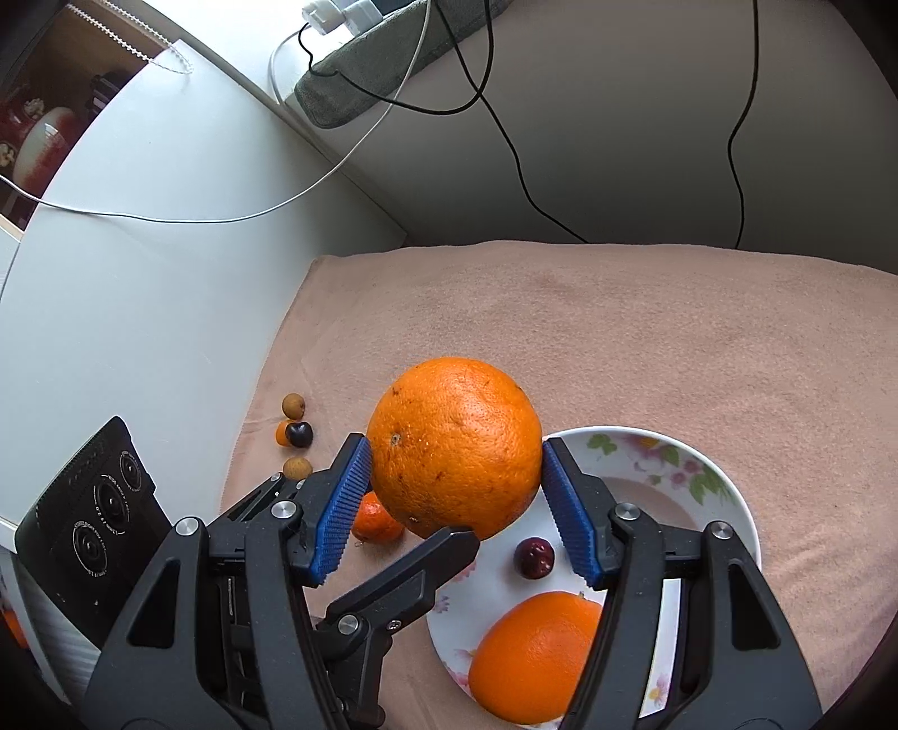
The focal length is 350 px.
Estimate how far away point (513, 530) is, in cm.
17.5
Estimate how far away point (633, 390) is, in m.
0.180
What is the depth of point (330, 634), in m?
0.069
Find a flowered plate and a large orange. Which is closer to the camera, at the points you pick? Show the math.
Flowered plate: pixel (650, 470), depth ≈ 14.1 cm
Large orange: pixel (453, 432), depth ≈ 10.2 cm
Depths: 10.2 < 14.1
Answer: large orange
